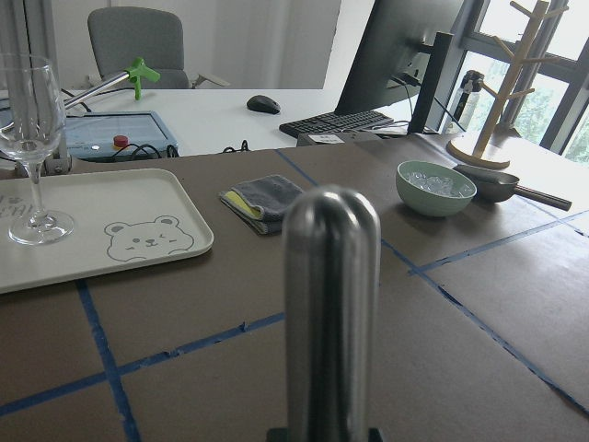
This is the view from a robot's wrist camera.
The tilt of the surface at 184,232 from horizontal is 1°.
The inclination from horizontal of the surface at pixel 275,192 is 2°.
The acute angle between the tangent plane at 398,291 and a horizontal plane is 0°.
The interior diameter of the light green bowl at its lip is 12.7 cm.
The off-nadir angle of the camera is 59°.
